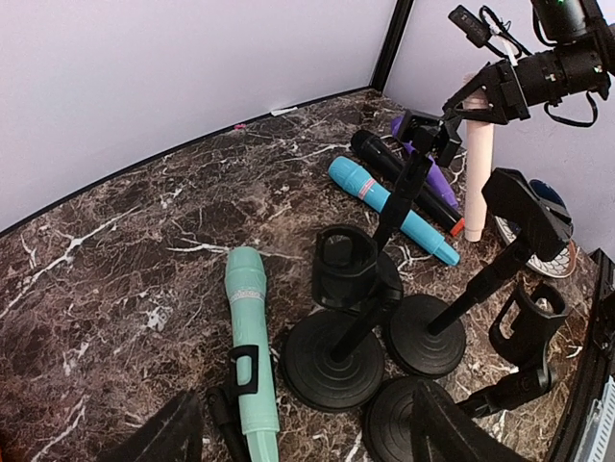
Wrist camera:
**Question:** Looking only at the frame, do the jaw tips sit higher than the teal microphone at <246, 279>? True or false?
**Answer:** false

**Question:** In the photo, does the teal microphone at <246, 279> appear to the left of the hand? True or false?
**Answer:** true

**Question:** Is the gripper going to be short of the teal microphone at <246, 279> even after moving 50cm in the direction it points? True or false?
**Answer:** false

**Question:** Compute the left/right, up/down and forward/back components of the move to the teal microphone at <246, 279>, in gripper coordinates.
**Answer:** left by 5.7cm; down by 9.0cm; forward by 21.9cm

